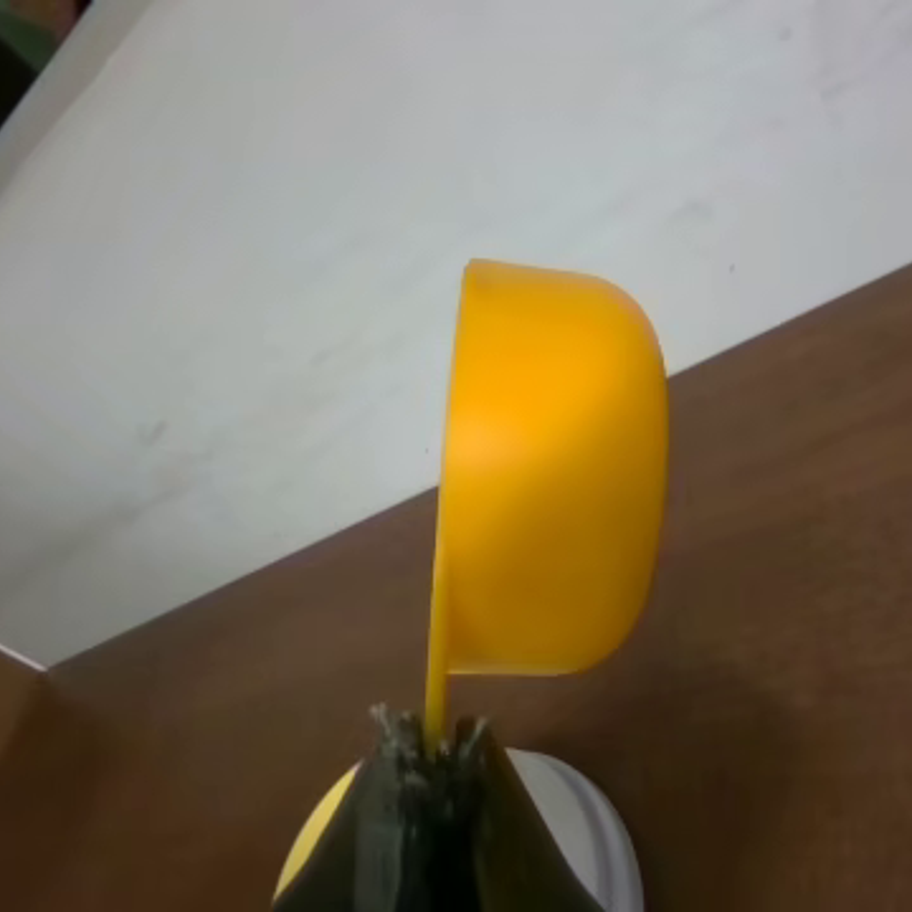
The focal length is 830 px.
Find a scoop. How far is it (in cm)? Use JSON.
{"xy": [553, 419], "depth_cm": 10.1}
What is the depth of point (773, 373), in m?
0.484
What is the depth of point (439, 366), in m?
0.578
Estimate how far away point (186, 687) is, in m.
0.743
